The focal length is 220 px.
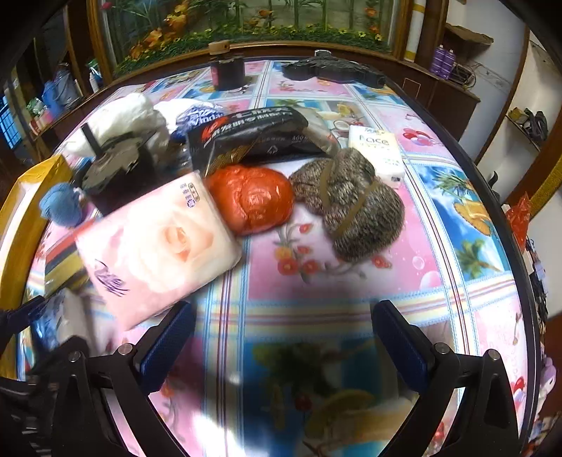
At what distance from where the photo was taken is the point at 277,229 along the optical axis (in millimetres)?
141

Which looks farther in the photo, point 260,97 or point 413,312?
point 260,97

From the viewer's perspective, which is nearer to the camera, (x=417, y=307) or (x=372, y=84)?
(x=417, y=307)

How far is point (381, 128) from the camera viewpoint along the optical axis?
0.222m

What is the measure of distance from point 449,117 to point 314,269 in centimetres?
148.8

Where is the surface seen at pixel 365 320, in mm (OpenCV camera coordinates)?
(44, 43, 112)

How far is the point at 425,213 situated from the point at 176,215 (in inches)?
6.90

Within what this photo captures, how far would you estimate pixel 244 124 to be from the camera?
136 mm

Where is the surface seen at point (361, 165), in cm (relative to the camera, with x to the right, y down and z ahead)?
(4.3, -4.3, 11.5)

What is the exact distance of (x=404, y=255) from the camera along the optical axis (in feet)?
0.435

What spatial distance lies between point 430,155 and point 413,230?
4.99 inches

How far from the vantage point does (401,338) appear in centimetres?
7.6

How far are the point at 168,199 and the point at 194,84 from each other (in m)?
0.396

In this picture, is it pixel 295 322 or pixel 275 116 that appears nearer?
pixel 295 322

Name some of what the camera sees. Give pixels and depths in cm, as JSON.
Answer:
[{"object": "knitted hat", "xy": [351, 204], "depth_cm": 10.9}]

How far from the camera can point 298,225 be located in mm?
143

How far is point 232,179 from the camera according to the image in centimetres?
12.0

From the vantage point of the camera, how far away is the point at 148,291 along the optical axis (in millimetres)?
86
